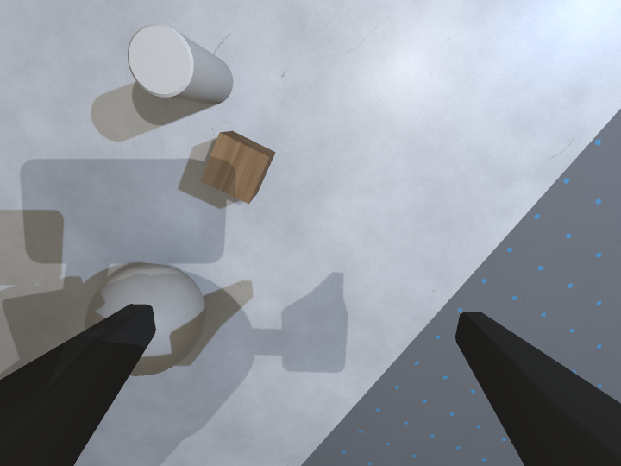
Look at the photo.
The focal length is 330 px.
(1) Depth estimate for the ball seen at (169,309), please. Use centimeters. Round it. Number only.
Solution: 18
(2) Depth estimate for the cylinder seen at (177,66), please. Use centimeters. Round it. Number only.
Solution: 13
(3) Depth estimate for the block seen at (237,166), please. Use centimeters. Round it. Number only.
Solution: 18
